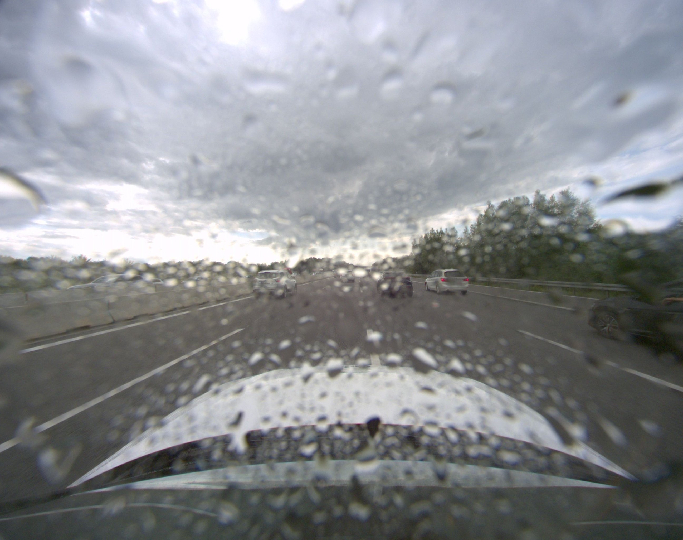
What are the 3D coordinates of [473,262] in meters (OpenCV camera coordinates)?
(17.17, -0.83, 34.59)

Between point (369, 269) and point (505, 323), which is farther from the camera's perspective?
point (369, 269)

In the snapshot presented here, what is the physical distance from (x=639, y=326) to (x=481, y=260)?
31062 mm

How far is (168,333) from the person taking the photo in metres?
6.71

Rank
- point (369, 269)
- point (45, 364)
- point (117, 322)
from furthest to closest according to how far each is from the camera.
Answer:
1. point (369, 269)
2. point (117, 322)
3. point (45, 364)

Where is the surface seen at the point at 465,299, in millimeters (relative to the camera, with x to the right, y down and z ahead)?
(6096, 1594, 13101)

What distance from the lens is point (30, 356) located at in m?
5.06

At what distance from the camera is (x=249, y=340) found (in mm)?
5935

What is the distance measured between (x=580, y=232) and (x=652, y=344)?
24.5 metres

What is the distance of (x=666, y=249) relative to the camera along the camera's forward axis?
43.3 ft

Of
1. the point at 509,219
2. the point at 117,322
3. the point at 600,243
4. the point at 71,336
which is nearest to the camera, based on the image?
the point at 71,336

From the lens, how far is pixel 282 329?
22.6ft

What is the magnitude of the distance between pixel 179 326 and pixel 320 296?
9084mm

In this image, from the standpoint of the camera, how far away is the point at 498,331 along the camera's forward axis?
628 cm

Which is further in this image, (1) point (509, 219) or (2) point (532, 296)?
(1) point (509, 219)

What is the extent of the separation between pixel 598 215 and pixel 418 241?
40.9 metres

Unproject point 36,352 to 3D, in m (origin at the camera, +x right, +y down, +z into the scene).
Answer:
(-6.39, 1.71, 5.27)

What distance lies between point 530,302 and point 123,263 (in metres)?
88.5

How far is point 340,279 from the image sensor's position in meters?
34.1

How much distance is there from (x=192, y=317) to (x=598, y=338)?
11.7 metres

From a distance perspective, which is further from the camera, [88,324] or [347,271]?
[347,271]

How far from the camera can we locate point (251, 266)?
12.9 meters

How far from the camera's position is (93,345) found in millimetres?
5704
